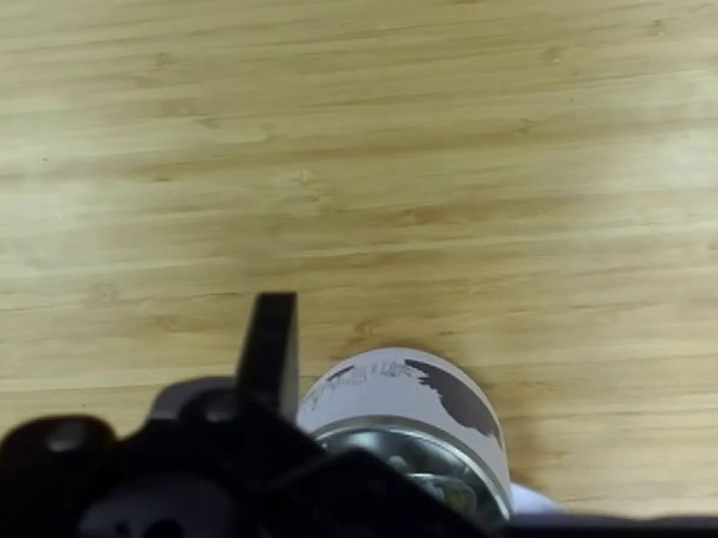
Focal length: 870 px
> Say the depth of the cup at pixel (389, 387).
The cup at pixel (389, 387) is at a depth of 31.0 cm.
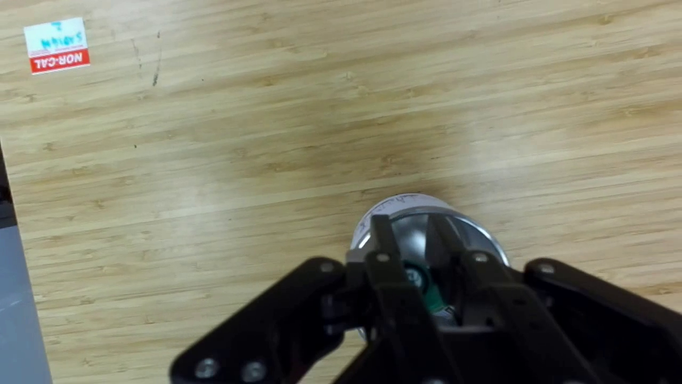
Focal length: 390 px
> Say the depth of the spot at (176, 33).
The spot at (176, 33) is at a depth of 29.0 cm.
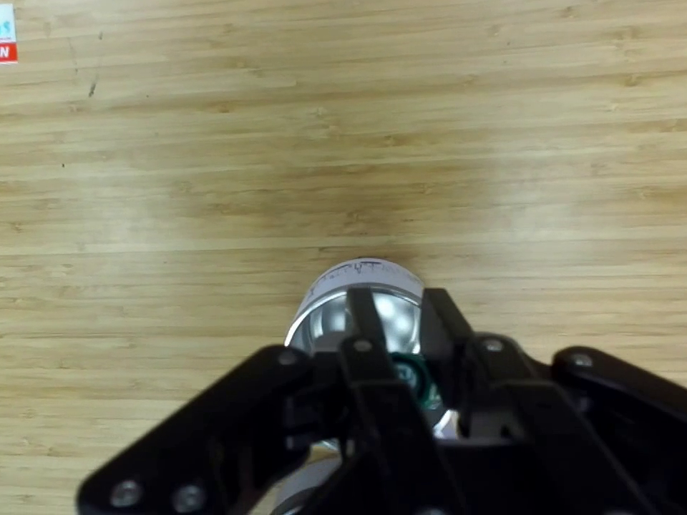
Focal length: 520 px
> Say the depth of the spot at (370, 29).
The spot at (370, 29) is at a depth of 31.2 cm.
